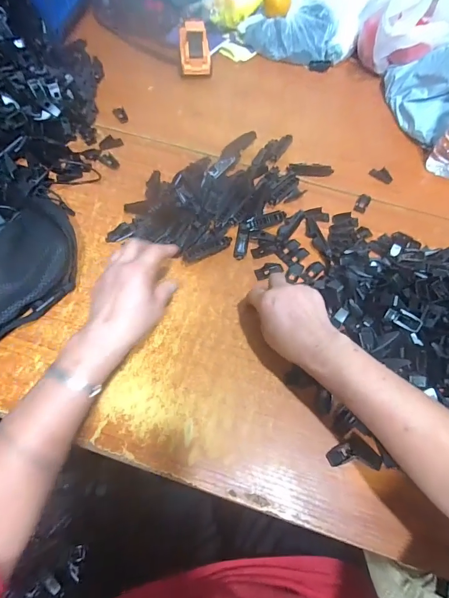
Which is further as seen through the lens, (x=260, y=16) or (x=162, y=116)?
(x=260, y=16)

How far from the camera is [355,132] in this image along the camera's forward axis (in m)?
0.659

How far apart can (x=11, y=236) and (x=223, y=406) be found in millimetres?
348

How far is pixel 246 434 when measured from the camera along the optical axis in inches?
15.55

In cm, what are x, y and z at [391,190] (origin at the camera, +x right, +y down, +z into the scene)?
(29.5, -19.2, 60.1)

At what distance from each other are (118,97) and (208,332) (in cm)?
53.1

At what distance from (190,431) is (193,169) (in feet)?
1.323

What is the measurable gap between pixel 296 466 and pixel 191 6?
961 mm

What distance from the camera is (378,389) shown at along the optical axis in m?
0.321

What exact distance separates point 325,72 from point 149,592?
0.968 meters

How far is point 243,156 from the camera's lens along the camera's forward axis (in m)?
0.615

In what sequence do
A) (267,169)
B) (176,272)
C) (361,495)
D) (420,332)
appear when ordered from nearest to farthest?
(361,495)
(420,332)
(176,272)
(267,169)

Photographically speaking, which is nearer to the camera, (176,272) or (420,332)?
(420,332)

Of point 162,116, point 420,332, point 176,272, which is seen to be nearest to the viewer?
point 420,332

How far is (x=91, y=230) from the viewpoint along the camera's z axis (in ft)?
1.721

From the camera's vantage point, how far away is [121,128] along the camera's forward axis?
2.101 ft

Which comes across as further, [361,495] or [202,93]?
[202,93]

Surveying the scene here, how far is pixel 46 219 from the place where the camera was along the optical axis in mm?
461

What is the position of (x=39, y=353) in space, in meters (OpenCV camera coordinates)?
(-0.233, 0.069, 0.428)

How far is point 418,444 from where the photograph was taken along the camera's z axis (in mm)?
296

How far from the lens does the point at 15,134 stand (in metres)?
0.573

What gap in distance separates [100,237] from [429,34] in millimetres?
736

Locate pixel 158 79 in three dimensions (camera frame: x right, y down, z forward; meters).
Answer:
(-0.137, -0.461, 0.712)
